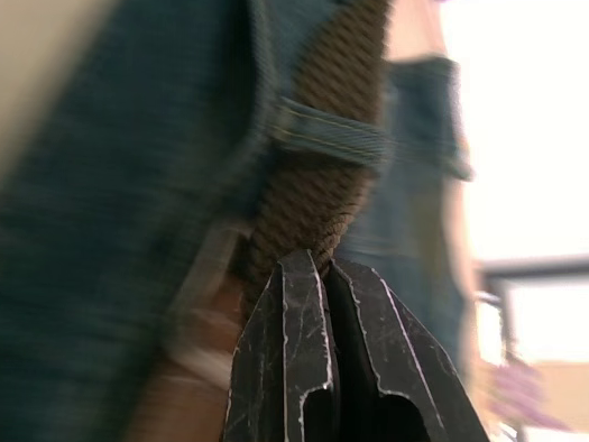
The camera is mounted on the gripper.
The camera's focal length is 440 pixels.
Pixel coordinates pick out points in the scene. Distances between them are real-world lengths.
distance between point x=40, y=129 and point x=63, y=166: 10 millimetres.
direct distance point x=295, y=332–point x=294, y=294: 9 millimetres.
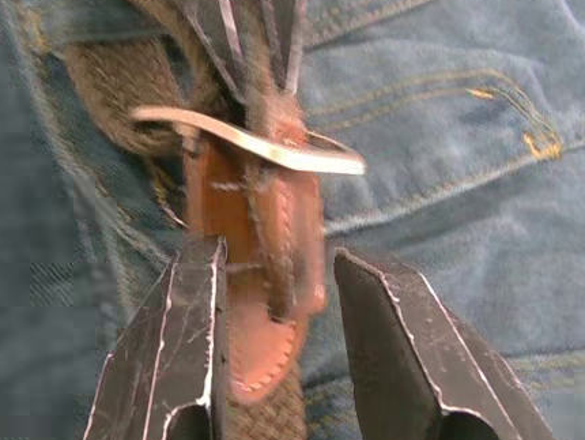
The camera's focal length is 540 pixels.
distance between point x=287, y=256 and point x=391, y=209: 79 millimetres.
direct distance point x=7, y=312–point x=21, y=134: 47 millimetres.
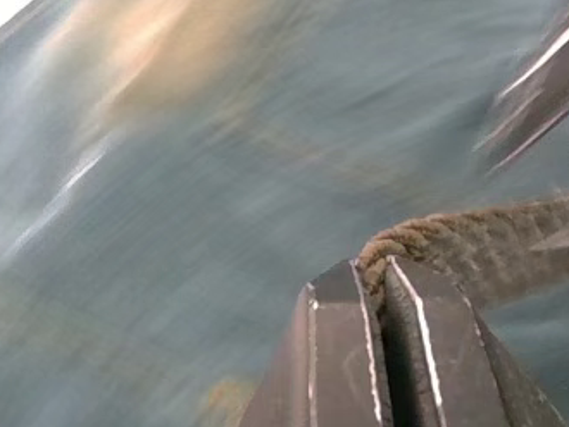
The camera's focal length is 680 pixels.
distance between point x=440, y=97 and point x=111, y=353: 134 millimetres.
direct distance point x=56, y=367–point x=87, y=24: 189 millimetres.
